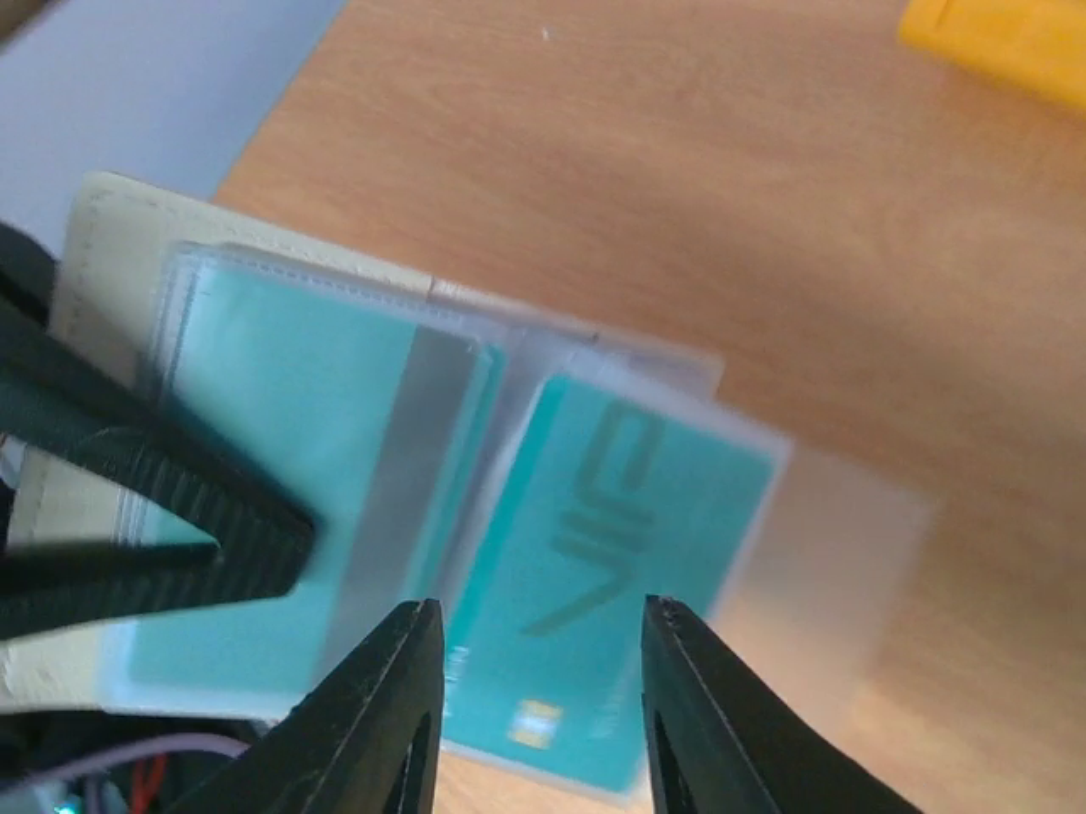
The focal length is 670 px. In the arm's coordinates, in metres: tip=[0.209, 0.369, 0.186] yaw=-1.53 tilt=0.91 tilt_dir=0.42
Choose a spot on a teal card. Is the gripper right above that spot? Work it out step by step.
Teal card: pixel (628, 504)
Where the gripper would land: (650, 647)
Offset right in the picture ≈ 0.001 m
Offset up in the picture ≈ 0.028 m
Picture right, in the arm's axes = (cos(yaw), sin(yaw)) = (cos(-1.53), sin(-1.53)) = (0.041, -0.999)
Picture up, in the arm's axes = (-sin(yaw), cos(yaw)) = (0.999, 0.041)
Move = offset right × picture right + offset up × picture up = 0.001 × (0.041, -0.999) + 0.028 × (0.999, 0.041) = (0.028, 0.000) m
Target = tip + move = (0.209, 0.369) + (0.028, 0.000) = (0.237, 0.369) m
Length of the move = √(0.028² + 0.000²) = 0.028 m
Lined up (within 0.02 m)? 0.028 ≥ 0.02, so no
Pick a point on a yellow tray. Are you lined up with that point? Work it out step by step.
Yellow tray: pixel (1027, 43)
Where the gripper would land: (650, 647)
Offset right in the picture ≈ 0.125 m
Offset up in the picture ≈ 0.205 m
Picture right, in the arm's axes = (cos(yaw), sin(yaw)) = (cos(-1.53), sin(-1.53)) = (0.041, -0.999)
Picture up, in the arm's axes = (-sin(yaw), cos(yaw)) = (0.999, 0.041)
Move = offset right × picture right + offset up × picture up = 0.125 × (0.041, -0.999) + 0.205 × (0.999, 0.041) = (0.210, -0.116) m
Target = tip + move = (0.209, 0.369) + (0.210, -0.116) = (0.419, 0.253) m
Length of the move = √(0.210² + (-0.116)²) = 0.240 m
Lined up (within 0.02 m)? 0.240 ≥ 0.02, so no
